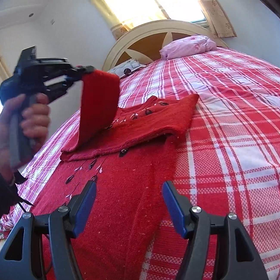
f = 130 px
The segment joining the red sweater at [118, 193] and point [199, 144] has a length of 136 mm.
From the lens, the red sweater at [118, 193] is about 168 mm away.
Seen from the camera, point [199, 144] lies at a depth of 184 mm.
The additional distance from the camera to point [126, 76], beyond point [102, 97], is 1050 mm.
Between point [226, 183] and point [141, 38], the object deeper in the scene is point [141, 38].
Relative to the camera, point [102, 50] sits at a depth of 1568 mm.
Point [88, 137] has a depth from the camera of 336 mm.
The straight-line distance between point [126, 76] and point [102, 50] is 788 mm.
